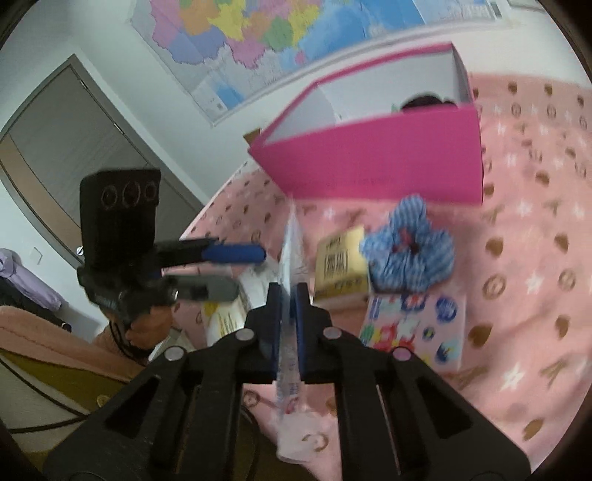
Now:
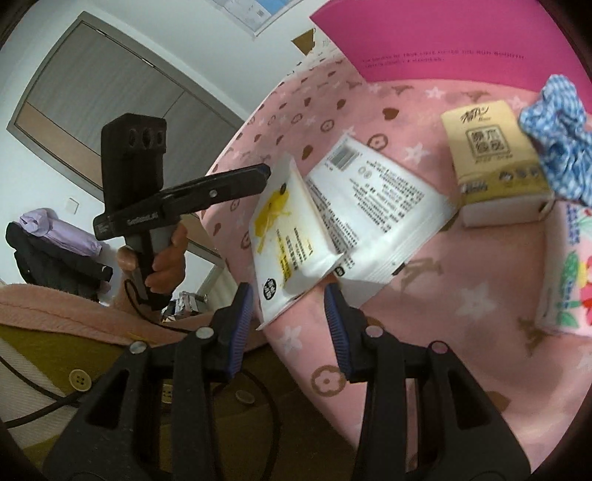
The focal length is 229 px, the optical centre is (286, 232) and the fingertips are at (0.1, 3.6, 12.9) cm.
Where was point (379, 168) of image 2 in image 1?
[277, 276]
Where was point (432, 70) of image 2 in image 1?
[332, 191]
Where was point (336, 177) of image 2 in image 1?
[254, 280]
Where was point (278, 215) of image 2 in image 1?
[219, 304]
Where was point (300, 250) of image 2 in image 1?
[231, 328]
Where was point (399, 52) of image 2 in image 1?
[307, 181]
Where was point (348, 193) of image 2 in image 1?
[259, 292]
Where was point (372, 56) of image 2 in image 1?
[290, 182]
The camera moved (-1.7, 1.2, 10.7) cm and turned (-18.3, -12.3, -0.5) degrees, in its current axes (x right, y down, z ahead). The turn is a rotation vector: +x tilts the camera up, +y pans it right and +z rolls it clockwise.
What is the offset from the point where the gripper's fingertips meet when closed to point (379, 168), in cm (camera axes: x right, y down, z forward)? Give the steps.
Match in image 1: (277, 276)
Lens distortion: too large to triangulate
Depth ≈ 13.8 cm
Right of the camera ≈ 6.1 cm
Down from the camera ≈ -4.2 cm
From the fingertips = (right, down, depth) - fingertips = (6.1, -4.2, 13.8) - (0.1, 3.6, 12.9) = (6.0, -7.8, 0.9) cm
Would closing now pinch that exact spot? no
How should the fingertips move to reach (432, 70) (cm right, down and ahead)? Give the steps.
Match in image 1: (332, 191)
Lens distortion: too large to triangulate
Depth ≈ 13.4 cm
Right of the camera ≈ 13.2 cm
Down from the camera ≈ -14.6 cm
From the fingertips = (right, down, depth) - fingertips = (13.2, -14.6, 13.4) - (0.1, 3.6, 12.9) = (13.1, -18.2, 0.5) cm
Would closing now pinch that exact spot? no
